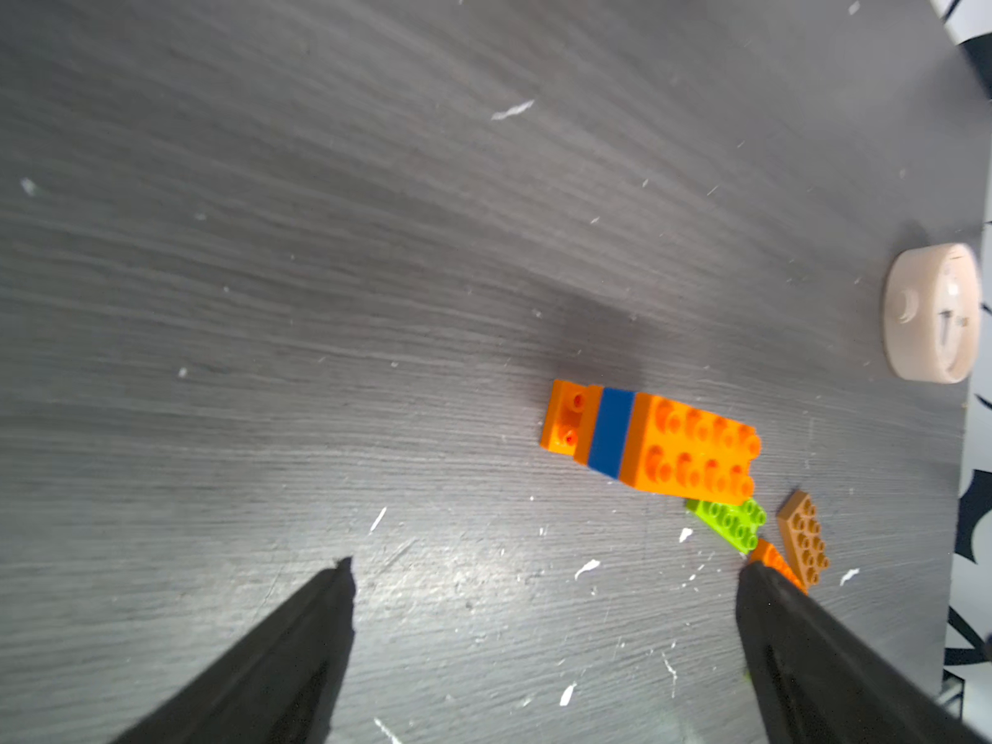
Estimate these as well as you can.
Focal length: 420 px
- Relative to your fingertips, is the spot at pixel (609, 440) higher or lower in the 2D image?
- higher
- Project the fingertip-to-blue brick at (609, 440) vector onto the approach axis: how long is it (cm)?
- 6.8 centimetres
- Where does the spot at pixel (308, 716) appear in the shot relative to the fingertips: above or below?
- below
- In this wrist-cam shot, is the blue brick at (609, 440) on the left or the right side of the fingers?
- right
